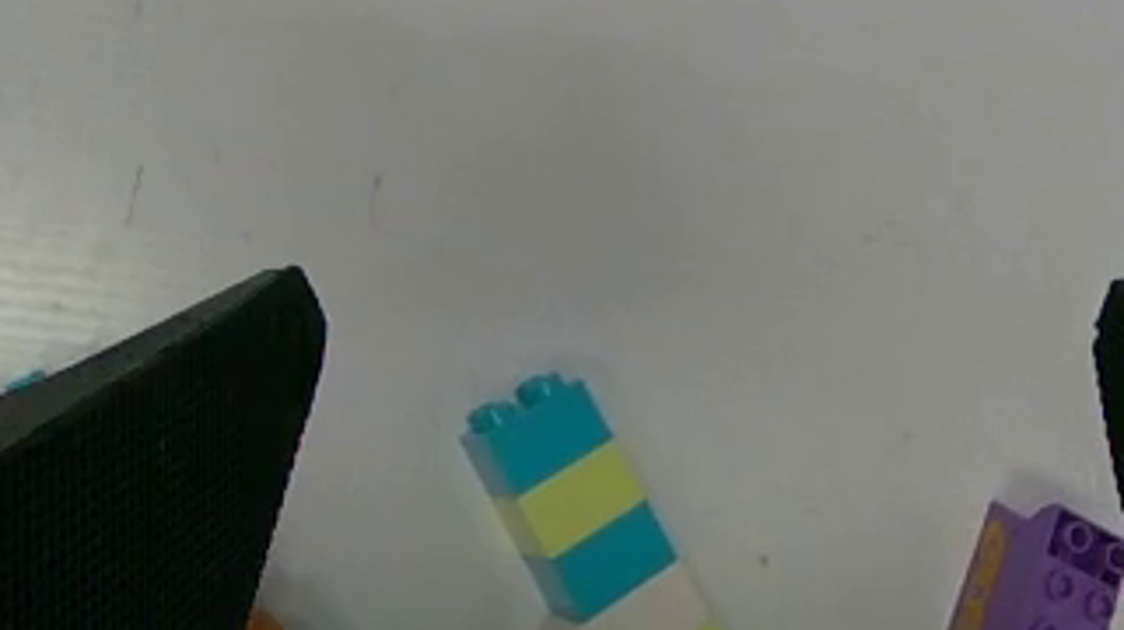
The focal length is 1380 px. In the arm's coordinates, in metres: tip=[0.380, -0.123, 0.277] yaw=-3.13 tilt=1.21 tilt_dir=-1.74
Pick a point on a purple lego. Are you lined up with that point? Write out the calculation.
Purple lego: pixel (1034, 603)
Going straight down, the gripper lands at: (341, 447)
Error right in the picture ≈ 0.206 m
Error up in the picture ≈ -0.041 m
Picture right, in the arm's axes = (cos(yaw), sin(yaw)) = (cos(-3.13), sin(-3.13)) = (-1.000, -0.012)
Picture up, in the arm's axes = (-sin(yaw), cos(yaw)) = (0.012, -1.000)
Move = error right * picture right + error up * picture up = 0.206 * (-1.000, -0.012) + (-0.041) * (0.012, -1.000) = (-0.206, 0.039) m
New position = tip + move = (0.380, -0.123) + (-0.206, 0.039) = (0.174, -0.084) m
Distance to move = sqrt((-0.206)^2 + 0.039^2) = 0.210 m
Lined up (within 0.02 m)? 0.210 >= 0.02, so no
